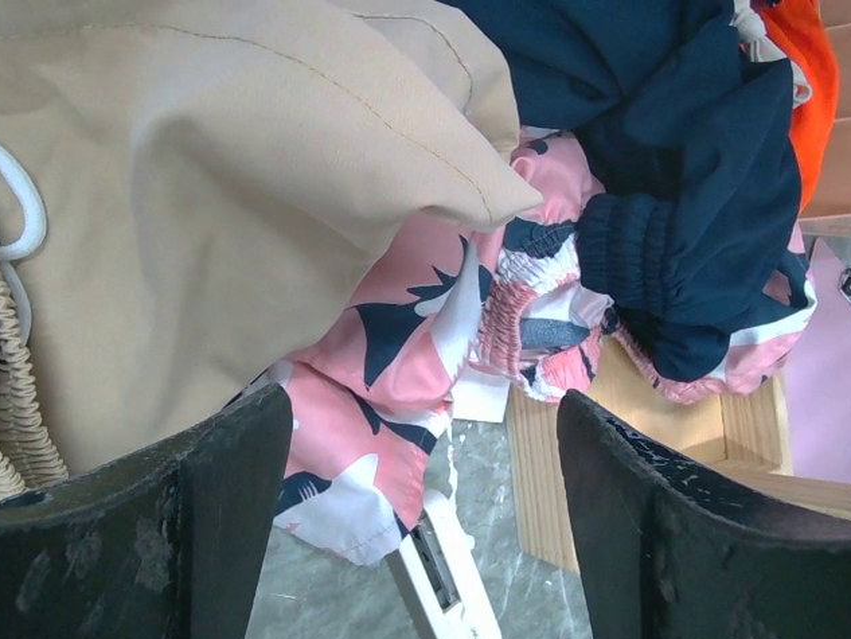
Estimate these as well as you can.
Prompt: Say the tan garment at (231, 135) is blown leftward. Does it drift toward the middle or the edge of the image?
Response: The edge

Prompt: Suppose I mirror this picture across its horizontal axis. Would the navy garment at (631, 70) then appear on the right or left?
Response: Right

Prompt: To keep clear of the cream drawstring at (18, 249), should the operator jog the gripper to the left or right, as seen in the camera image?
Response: Right

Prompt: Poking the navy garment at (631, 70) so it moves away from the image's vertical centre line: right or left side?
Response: Left

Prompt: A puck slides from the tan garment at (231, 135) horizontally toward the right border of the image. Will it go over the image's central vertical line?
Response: Yes

